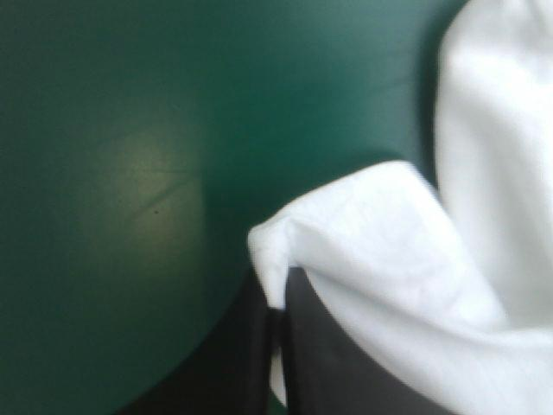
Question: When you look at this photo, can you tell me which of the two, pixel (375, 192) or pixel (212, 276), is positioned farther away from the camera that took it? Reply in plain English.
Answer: My answer is pixel (212, 276).

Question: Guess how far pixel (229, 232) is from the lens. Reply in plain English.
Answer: About 14.7 cm.

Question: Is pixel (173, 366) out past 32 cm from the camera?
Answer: No

